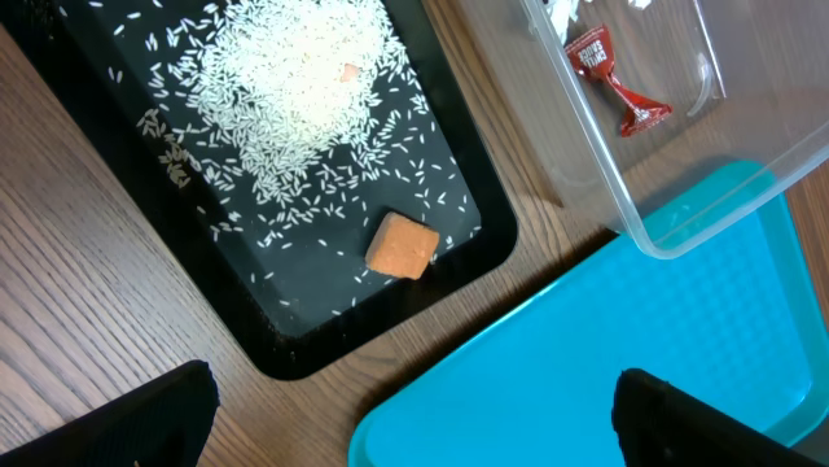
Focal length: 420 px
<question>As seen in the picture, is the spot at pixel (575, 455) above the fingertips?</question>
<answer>No.</answer>
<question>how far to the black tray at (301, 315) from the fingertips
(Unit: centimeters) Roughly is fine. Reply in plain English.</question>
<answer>The straight-line distance between the gripper tips and the black tray is 21 centimeters.</answer>
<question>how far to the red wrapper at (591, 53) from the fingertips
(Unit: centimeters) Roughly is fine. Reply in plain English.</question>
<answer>The straight-line distance between the gripper tips and the red wrapper is 26 centimeters.</answer>
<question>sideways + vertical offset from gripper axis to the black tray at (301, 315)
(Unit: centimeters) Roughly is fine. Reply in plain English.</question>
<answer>To line the gripper up with the black tray at (301, 315) in its own frame, it should move 8 centimeters left and 11 centimeters down.</answer>
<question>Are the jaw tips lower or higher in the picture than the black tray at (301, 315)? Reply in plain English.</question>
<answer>In the picture, the jaw tips appear lower than the black tray at (301, 315).</answer>
